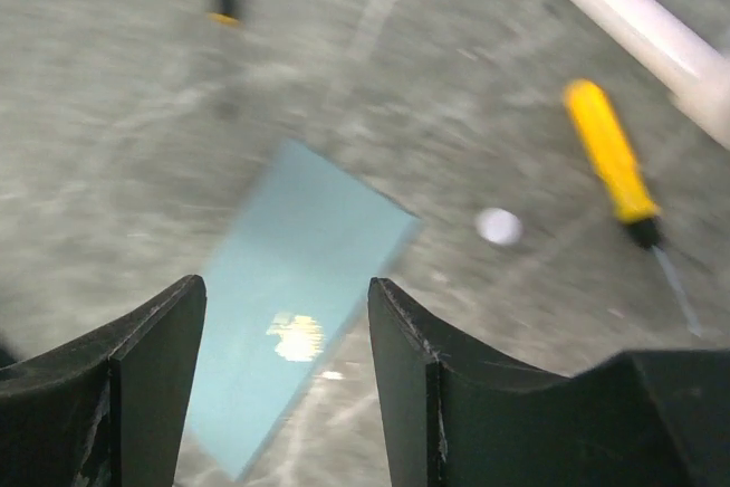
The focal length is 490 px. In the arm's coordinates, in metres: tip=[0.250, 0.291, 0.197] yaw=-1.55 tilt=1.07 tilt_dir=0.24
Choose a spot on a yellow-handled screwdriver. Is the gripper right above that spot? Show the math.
Yellow-handled screwdriver: pixel (611, 161)
Spot straight below the gripper: (402, 295)
Offset right in the image ≈ 0.120 m
Offset up in the image ≈ 0.071 m
Image right, in the arm's axes = (cos(yaw), sin(yaw)) = (cos(-1.55), sin(-1.55)) = (0.021, -1.000)
Image up, in the arm's axes = (-sin(yaw), cos(yaw)) = (1.000, 0.021)
Move = offset right × image right + offset up × image up = 0.120 × (0.021, -1.000) + 0.071 × (1.000, 0.021) = (0.074, -0.119) m
New position = tip + move = (0.250, 0.291) + (0.074, -0.119) = (0.324, 0.172) m
Length of the move = √(0.074² + (-0.119)²) = 0.140 m
Lined up (within 0.02 m)? 0.140 ≥ 0.02, so no
